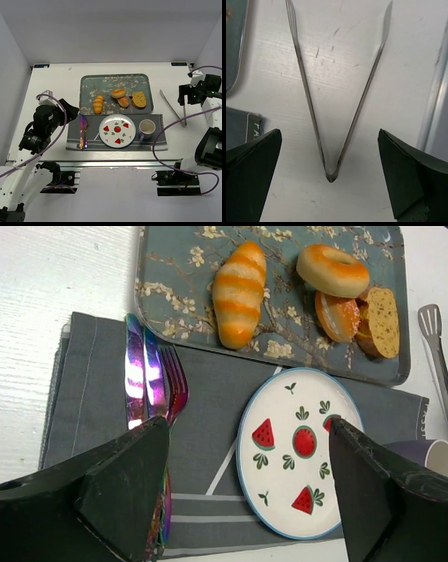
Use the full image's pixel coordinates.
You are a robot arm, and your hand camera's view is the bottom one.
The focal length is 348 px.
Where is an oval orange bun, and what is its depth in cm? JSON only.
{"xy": [337, 315], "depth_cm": 45.3}
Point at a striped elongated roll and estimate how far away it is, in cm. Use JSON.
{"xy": [239, 293], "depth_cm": 37.4}
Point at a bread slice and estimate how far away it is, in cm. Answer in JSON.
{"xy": [382, 322], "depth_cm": 52.6}
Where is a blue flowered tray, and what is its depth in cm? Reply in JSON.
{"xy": [178, 242], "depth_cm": 37.9}
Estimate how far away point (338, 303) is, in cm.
45.0
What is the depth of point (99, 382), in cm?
31.3
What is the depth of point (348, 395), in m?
0.471
